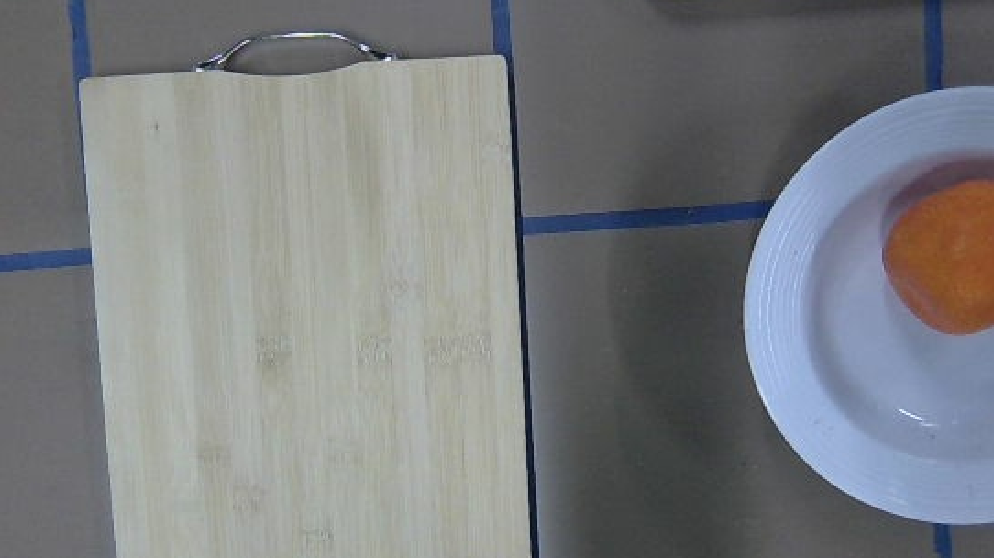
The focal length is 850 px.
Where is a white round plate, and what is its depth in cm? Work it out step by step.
Location: (939, 426)
Edges: (914, 98), (914, 516)
Span in pixels = 516 - 98 = 418 px
Actual span: about 22.7 cm
Distance = focal length * actual span / span in pixels = 850 * 22.7 / 418 = 46.2 cm
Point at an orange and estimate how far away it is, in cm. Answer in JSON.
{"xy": [976, 250], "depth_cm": 42.8}
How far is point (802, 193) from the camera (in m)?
0.450
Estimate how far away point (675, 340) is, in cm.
49.0
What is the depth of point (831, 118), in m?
0.481
